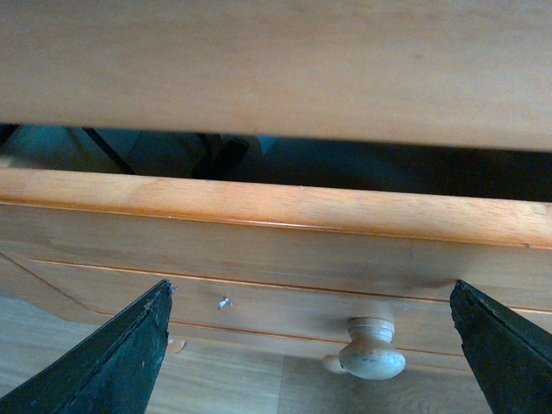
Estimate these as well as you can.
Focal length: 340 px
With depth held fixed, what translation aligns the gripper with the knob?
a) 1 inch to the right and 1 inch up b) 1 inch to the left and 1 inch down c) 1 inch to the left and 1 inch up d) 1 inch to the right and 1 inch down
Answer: d
